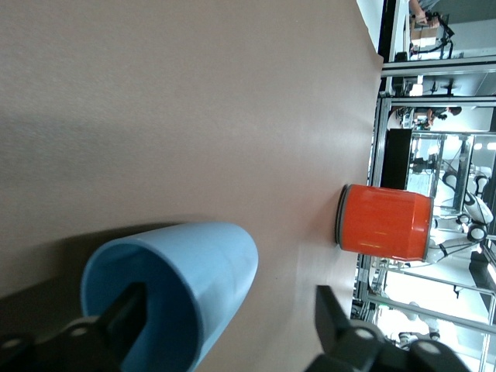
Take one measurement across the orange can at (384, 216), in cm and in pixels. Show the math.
Real size: about 16.0 cm
Opposite edges: (378, 255), (389, 189)
Apparent size = sqrt((389 - 378)^2 + (255 - 189)^2) = 67 px
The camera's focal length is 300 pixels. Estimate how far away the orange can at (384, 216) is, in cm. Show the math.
Distance = focal length * real size / apparent size = 300 * 16.0 / 67 = 71.6 cm
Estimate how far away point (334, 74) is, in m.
0.57
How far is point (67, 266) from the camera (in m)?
0.16
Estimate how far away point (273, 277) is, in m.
0.42
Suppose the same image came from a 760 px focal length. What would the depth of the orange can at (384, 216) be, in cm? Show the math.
Distance = focal length * real size / apparent size = 760 * 16.0 / 67 = 181.5 cm
